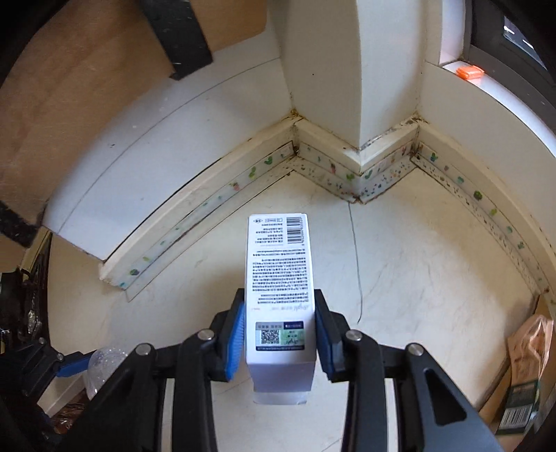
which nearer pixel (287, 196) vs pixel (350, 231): Pixel (350, 231).
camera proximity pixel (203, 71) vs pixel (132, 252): Pixel (203, 71).
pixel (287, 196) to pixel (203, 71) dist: 14.1 cm.
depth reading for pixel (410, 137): 17.1 cm.
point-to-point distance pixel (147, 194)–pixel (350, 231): 18.6 cm.
